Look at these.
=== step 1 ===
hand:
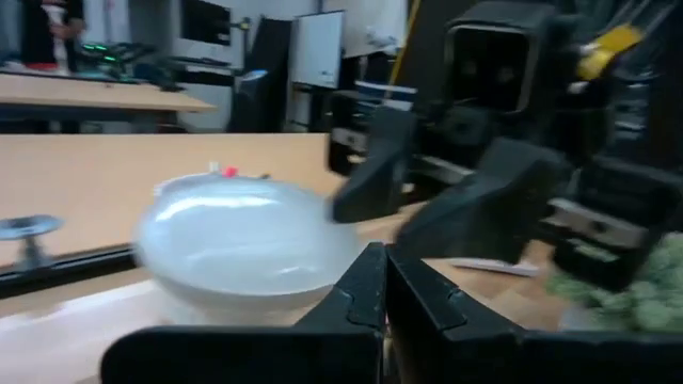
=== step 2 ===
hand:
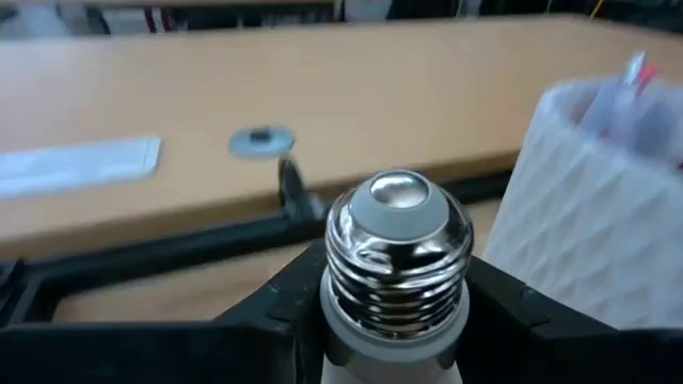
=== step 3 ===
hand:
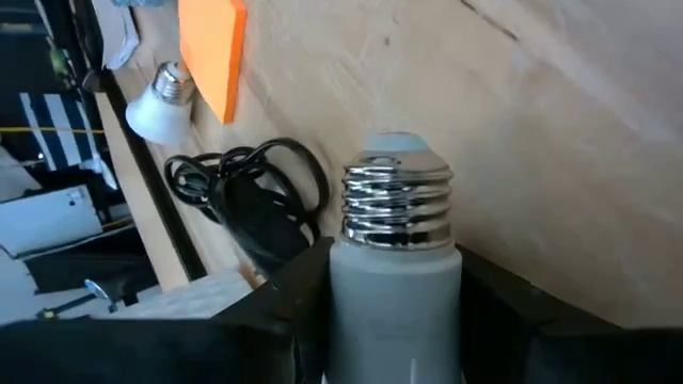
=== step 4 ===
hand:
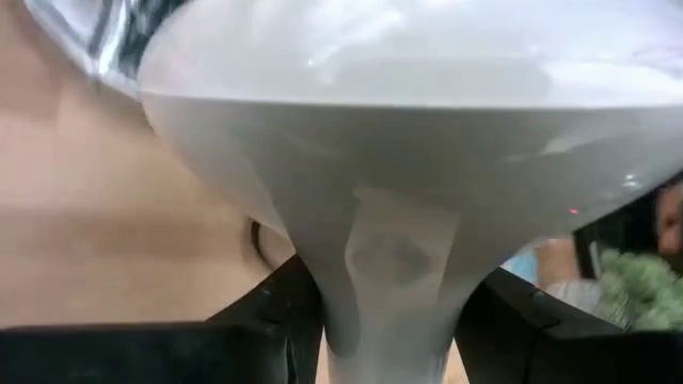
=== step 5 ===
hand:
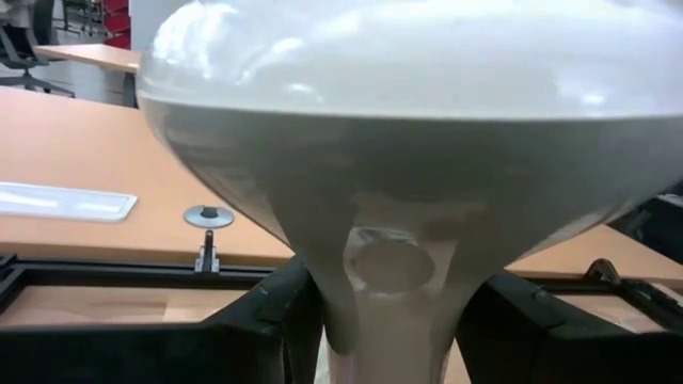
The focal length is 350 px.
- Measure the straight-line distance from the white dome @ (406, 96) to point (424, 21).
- 1.2 centimeters
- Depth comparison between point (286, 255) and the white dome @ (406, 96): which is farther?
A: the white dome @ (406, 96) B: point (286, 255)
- B: point (286, 255)
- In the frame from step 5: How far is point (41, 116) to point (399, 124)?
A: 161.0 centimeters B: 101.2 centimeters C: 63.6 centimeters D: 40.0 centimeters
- B: 101.2 centimeters
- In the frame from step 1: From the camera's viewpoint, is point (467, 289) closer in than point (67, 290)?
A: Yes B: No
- B: No
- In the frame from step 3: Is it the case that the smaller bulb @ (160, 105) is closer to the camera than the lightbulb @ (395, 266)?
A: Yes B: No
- B: No
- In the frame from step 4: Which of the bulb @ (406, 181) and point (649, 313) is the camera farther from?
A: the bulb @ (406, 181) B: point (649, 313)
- B: point (649, 313)
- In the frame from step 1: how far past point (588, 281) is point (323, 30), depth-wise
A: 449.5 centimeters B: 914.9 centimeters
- A: 449.5 centimeters
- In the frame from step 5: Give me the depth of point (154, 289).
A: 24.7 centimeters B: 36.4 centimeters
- B: 36.4 centimeters
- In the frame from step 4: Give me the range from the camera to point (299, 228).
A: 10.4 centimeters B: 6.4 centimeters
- B: 6.4 centimeters
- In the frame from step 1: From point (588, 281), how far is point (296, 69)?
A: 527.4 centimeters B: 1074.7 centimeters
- A: 527.4 centimeters
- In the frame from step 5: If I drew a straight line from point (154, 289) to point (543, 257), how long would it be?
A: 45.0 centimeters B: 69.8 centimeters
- B: 69.8 centimeters
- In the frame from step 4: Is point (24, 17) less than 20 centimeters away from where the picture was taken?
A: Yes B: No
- A: Yes
